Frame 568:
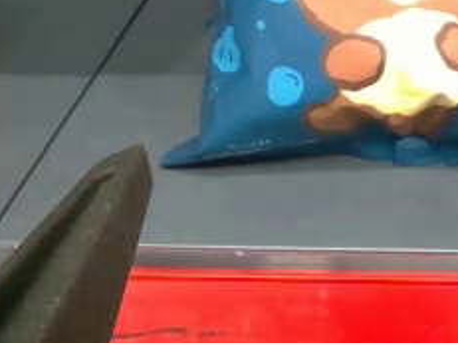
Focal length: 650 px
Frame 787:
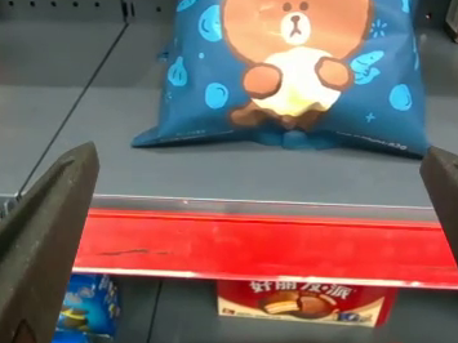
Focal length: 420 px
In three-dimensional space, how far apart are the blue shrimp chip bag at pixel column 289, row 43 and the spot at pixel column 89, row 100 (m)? 0.177 m
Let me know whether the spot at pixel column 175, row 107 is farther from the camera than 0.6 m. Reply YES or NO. NO
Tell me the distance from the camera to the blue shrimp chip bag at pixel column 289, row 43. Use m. 0.240 m
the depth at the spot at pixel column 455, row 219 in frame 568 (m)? 0.244 m
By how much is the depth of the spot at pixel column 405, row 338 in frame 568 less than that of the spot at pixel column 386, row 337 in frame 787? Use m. 0.377 m
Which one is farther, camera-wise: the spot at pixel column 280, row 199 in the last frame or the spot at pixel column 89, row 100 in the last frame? The spot at pixel column 89, row 100 in the last frame
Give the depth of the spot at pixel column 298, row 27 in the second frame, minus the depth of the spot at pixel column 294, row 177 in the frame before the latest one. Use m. -0.040 m
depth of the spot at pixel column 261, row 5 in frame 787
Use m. 0.239 m
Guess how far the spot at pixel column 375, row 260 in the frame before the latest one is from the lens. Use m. 0.238 m
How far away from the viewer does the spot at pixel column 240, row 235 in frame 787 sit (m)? 0.246 m
